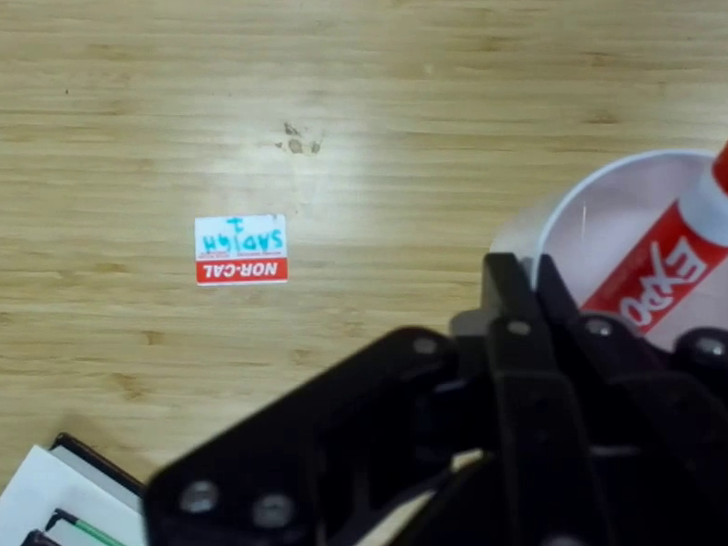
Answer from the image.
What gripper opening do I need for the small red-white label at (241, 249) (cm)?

5.1 centimetres

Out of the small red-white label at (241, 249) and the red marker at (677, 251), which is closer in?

the red marker

